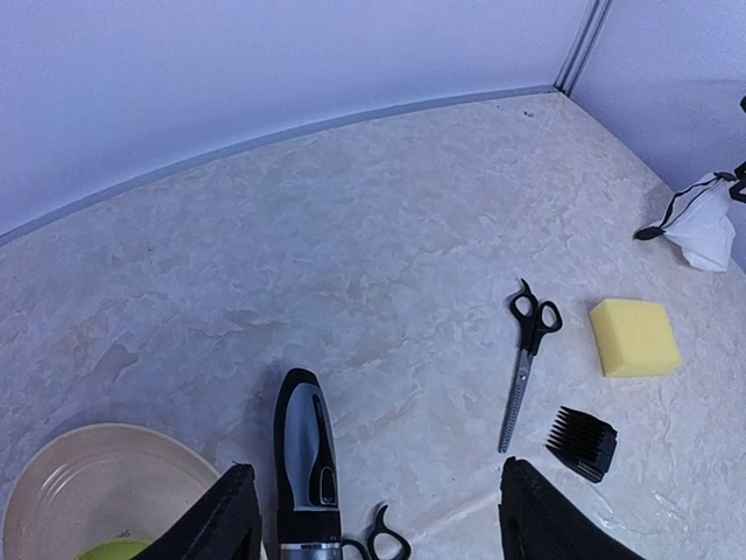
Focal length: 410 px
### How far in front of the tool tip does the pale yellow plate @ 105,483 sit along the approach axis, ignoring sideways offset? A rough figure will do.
8 cm

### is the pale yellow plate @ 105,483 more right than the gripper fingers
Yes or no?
No

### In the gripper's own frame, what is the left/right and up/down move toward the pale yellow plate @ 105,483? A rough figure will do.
Left: 19 cm; down: 14 cm

